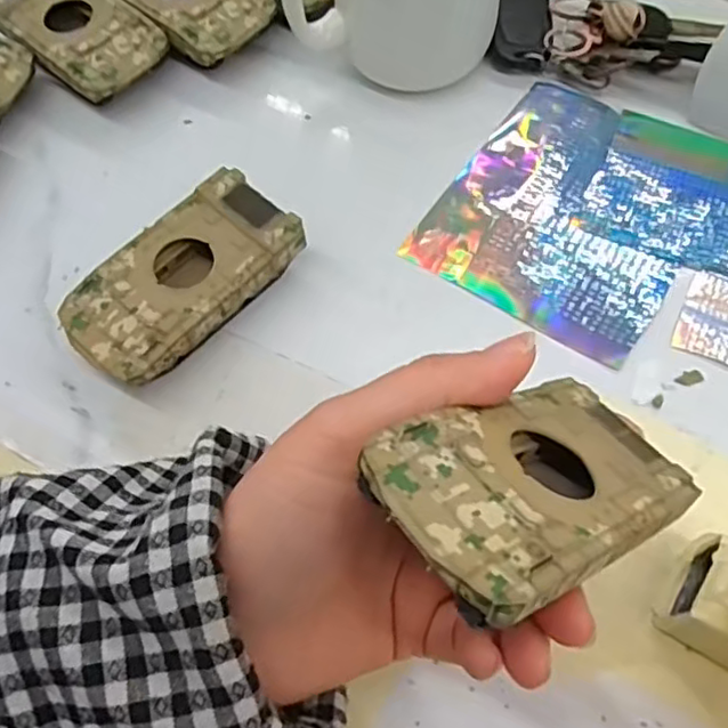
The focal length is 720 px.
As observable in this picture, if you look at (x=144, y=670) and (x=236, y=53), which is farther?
(x=236, y=53)

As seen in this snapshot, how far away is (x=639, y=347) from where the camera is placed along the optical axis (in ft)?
0.957

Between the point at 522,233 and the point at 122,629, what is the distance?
0.228 m

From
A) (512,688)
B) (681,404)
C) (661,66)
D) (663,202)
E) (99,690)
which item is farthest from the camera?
(661,66)

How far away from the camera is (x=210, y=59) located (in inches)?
13.86

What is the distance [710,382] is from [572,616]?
148 mm

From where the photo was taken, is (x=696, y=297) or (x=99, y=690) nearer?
(x=99, y=690)

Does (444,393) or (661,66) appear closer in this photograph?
(444,393)

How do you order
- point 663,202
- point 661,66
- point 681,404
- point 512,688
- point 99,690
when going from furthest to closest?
point 661,66, point 663,202, point 681,404, point 512,688, point 99,690

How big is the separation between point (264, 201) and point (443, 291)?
0.277 ft

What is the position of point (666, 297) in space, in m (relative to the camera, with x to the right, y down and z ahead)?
(0.127, -0.028, 0.302)

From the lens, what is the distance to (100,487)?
209mm

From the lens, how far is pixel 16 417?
0.290m

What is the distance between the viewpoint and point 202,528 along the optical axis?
170 millimetres

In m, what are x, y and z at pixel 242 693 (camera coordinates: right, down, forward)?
(-0.028, 0.075, 0.164)

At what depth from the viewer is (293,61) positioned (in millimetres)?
369

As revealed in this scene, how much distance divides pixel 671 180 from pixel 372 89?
14.9 centimetres

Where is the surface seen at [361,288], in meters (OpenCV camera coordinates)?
(-0.001, -0.033, 0.309)

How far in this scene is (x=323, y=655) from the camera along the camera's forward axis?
20.0cm

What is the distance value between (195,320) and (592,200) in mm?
182

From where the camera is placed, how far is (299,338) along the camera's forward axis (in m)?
0.301

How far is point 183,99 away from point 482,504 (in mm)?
284

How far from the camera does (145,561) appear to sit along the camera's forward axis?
0.553 feet
